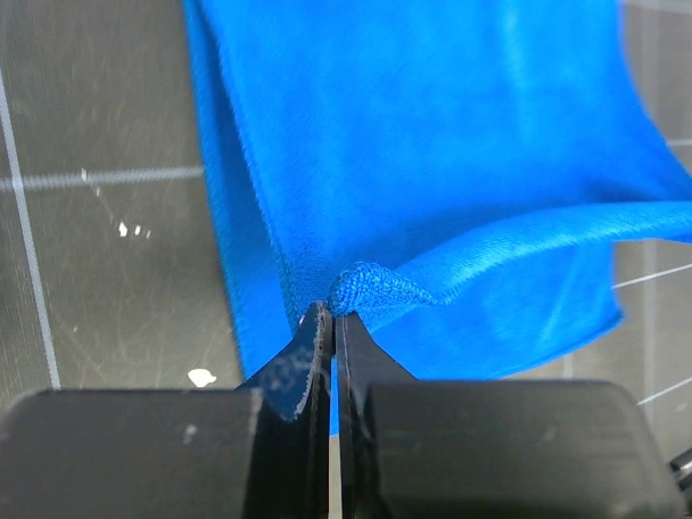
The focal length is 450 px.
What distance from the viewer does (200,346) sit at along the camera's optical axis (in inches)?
8.29

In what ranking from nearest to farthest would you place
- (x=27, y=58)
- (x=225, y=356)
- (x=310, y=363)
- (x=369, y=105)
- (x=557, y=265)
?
(x=310, y=363), (x=27, y=58), (x=225, y=356), (x=369, y=105), (x=557, y=265)

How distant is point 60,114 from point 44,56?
0.074 ft

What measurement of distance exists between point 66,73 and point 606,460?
217mm

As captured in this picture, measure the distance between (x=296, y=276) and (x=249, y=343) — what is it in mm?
42

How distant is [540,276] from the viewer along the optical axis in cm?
30.6

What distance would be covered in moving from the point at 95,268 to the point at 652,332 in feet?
1.387

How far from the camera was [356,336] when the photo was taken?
111 millimetres

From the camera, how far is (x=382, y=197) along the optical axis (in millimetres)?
242

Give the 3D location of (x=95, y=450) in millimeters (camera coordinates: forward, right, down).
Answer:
(31, -18, 13)

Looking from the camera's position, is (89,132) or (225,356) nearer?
(89,132)

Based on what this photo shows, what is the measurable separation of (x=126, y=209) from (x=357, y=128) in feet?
0.393

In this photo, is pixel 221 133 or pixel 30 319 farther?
pixel 221 133

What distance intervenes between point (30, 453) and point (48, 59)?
0.197 metres

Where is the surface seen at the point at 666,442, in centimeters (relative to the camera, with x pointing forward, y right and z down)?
(40.6, 29.4, 16.8)

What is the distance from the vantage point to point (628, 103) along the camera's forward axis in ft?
1.053

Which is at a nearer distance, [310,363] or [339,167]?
[310,363]

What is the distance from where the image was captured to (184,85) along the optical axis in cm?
19.9

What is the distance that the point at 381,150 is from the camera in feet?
0.794

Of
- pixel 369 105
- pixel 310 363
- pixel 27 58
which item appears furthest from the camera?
pixel 369 105

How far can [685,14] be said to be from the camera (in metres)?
0.367

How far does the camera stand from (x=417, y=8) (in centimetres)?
24.9

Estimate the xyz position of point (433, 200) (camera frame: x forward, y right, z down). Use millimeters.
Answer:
(256, 50, -33)
